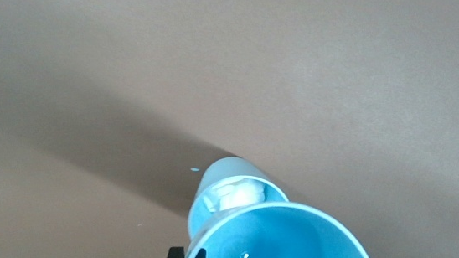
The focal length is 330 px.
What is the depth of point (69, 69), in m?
0.282
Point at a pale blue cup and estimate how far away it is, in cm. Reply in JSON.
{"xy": [280, 248], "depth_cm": 19.9}
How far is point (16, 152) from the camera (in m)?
0.302
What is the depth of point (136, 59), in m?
0.280
